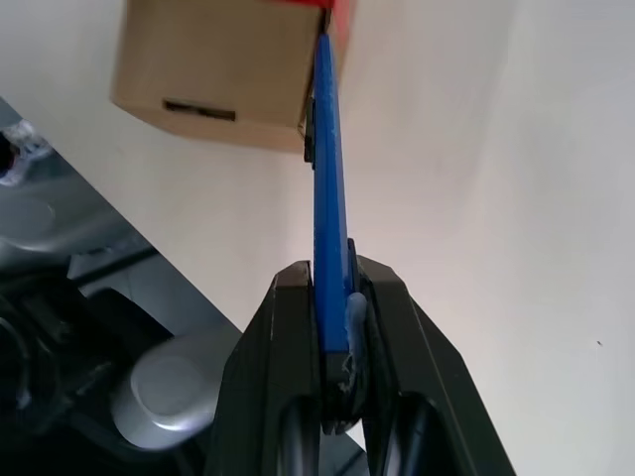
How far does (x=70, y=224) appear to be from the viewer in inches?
17.41

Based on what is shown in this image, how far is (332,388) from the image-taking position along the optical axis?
0.06 m

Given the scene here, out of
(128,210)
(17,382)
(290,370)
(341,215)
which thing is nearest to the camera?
(290,370)

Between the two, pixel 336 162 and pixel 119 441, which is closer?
pixel 336 162

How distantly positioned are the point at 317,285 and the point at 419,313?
19mm

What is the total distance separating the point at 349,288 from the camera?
0.07m

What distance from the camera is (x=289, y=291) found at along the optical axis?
0.241 feet

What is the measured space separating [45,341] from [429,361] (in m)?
0.40

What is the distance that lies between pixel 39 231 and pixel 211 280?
30.0 cm

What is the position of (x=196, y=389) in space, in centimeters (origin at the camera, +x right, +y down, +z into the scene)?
(-10.4, 14.2, 35.9)

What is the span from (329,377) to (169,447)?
14.28 inches

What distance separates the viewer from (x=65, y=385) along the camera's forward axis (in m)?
0.35

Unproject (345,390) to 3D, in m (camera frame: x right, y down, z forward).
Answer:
(0.006, 0.025, 0.063)

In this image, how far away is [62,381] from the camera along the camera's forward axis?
1.147ft

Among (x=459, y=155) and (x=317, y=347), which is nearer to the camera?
(x=317, y=347)

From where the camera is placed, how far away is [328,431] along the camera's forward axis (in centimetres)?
6.4

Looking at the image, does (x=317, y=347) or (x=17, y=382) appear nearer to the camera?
(x=317, y=347)

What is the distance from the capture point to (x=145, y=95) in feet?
0.55

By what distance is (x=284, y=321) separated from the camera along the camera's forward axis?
0.07 metres

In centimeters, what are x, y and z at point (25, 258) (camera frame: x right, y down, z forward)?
(-30.4, 2.4, 41.2)

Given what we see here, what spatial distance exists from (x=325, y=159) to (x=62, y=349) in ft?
1.22

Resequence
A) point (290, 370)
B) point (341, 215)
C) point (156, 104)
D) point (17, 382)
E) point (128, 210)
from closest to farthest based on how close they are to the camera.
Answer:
point (290, 370) < point (341, 215) < point (156, 104) < point (128, 210) < point (17, 382)

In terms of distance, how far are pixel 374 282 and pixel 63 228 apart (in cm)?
46.3
